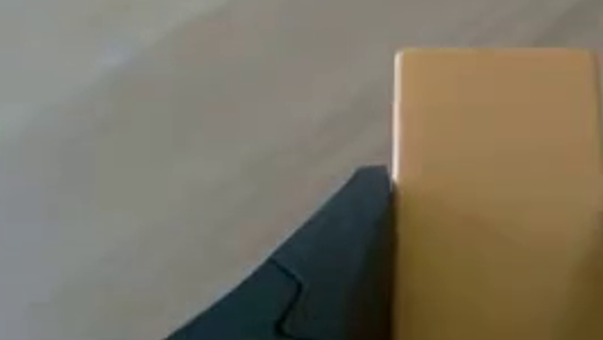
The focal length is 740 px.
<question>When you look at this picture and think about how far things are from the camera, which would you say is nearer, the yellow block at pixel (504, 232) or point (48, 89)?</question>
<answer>The yellow block at pixel (504, 232)</answer>
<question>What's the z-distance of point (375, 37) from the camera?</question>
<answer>Approx. 0.203 m</answer>
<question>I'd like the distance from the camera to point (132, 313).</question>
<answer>Approx. 0.187 m</answer>
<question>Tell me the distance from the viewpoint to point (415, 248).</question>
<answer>Approx. 0.096 m</answer>
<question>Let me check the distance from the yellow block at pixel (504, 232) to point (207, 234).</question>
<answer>Approx. 0.108 m</answer>
